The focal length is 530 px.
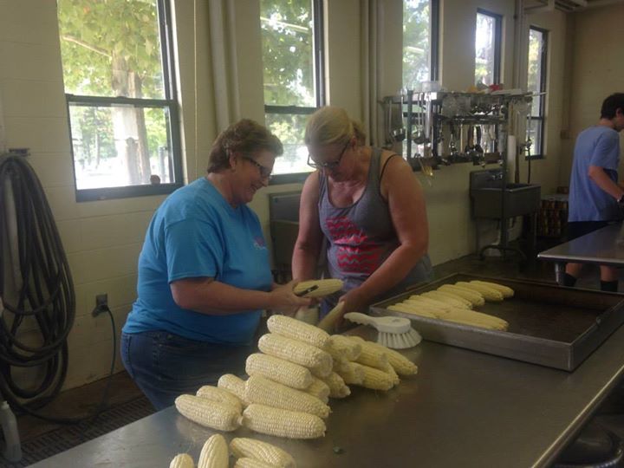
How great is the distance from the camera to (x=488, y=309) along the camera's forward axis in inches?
69.7

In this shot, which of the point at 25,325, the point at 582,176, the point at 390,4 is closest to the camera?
the point at 25,325

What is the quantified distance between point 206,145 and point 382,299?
2.22 m

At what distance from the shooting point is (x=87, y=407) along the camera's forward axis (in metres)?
3.05

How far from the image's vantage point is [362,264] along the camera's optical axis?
2.02 metres

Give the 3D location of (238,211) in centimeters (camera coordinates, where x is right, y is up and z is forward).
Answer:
(-24, 7, 175)

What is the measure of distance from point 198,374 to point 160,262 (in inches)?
14.3

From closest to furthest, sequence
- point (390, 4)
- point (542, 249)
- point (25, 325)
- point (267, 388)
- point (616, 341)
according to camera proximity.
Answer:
point (267, 388)
point (616, 341)
point (25, 325)
point (390, 4)
point (542, 249)

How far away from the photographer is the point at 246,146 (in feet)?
5.44

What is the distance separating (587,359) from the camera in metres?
1.38

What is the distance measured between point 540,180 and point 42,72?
696cm

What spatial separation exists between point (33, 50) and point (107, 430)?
6.84ft

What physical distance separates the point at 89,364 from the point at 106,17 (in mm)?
2141

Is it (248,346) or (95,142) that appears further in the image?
(95,142)

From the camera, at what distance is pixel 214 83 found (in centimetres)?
375

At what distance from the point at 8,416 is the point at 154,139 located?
6.12 ft

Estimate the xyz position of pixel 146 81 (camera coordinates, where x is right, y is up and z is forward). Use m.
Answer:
(-1.08, 1.00, 3.49)

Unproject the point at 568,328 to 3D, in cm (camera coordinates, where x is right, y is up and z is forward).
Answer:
(76, -28, 158)

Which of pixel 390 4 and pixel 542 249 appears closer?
pixel 390 4

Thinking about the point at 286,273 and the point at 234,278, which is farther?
the point at 286,273

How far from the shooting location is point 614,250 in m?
2.96

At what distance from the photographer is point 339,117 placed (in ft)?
6.18

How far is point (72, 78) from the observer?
3137mm
